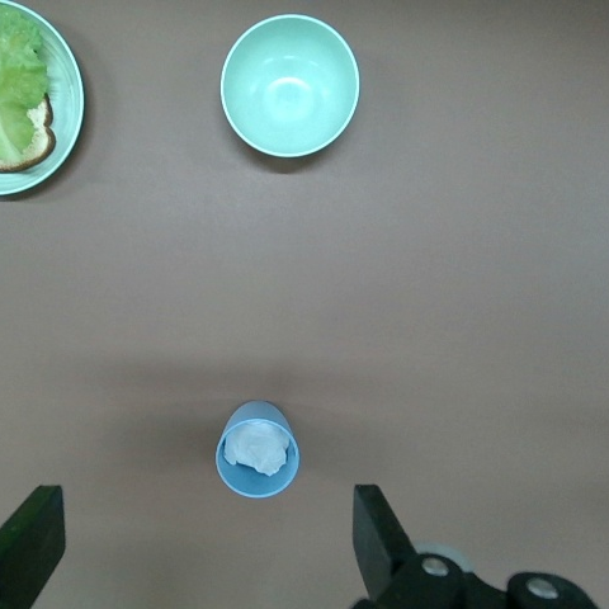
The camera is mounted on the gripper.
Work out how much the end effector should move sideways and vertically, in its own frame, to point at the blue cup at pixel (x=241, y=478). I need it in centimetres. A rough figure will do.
1 to the right and 14 down
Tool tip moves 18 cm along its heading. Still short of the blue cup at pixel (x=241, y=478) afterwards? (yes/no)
Yes
